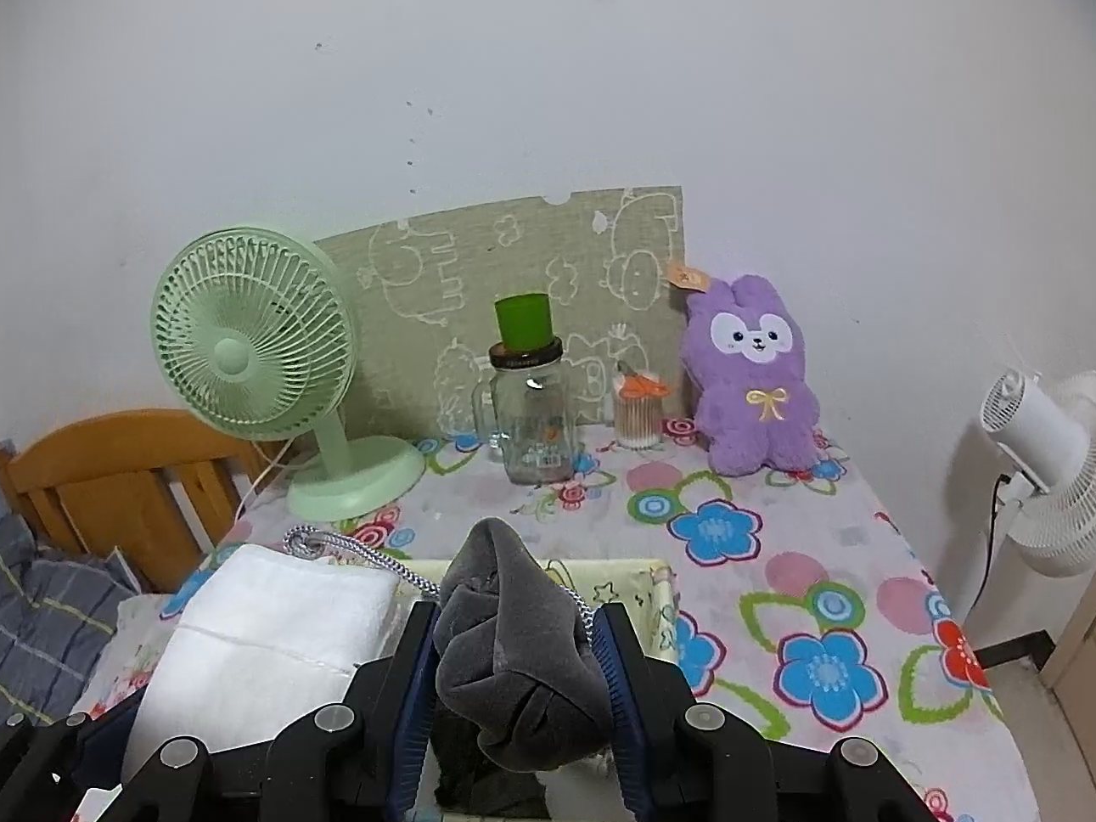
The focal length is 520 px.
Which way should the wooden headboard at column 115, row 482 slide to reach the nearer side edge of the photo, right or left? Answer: Left.
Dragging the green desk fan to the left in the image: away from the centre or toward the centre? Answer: Away from the centre.
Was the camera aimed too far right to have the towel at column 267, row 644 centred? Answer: Yes.
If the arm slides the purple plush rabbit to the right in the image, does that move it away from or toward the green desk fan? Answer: Away from.
